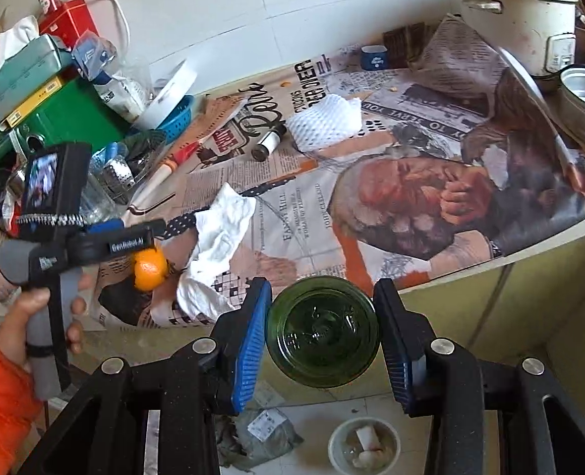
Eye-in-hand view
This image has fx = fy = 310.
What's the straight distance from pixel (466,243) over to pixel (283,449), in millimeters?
Roughly 866 mm

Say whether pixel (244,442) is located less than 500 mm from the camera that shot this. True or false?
False

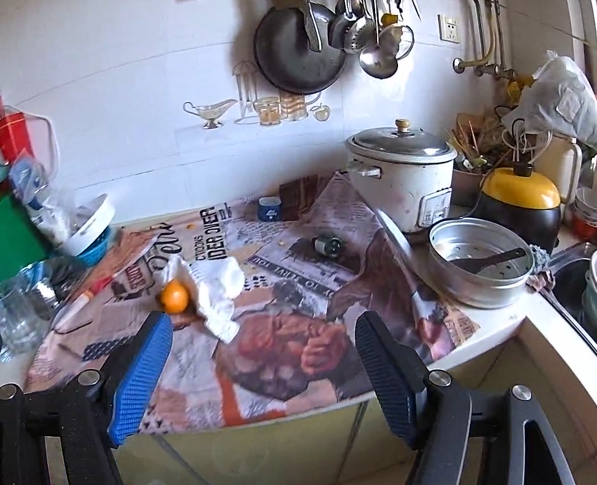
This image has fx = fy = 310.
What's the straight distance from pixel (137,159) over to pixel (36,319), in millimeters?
Roughly 451 mm

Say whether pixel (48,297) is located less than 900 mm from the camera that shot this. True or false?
True

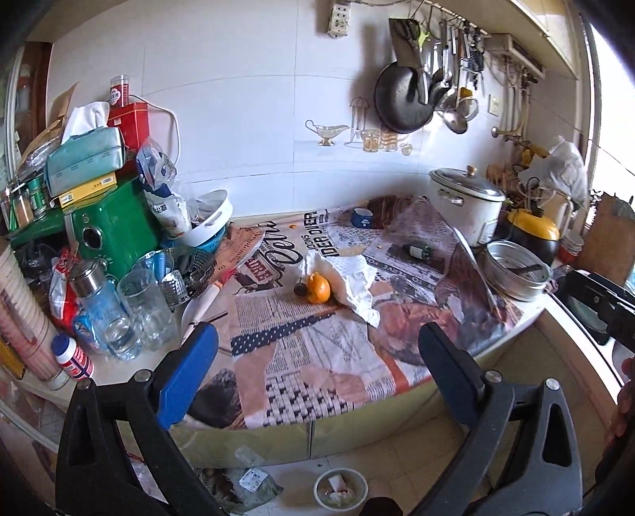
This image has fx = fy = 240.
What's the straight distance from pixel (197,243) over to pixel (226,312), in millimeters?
Roughly 190 mm

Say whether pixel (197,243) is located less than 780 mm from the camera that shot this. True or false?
True

